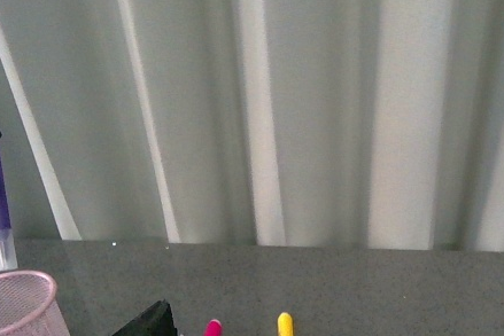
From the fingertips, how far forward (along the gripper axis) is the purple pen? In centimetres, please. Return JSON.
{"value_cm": 23.5}
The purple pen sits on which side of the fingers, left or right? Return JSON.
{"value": "left"}
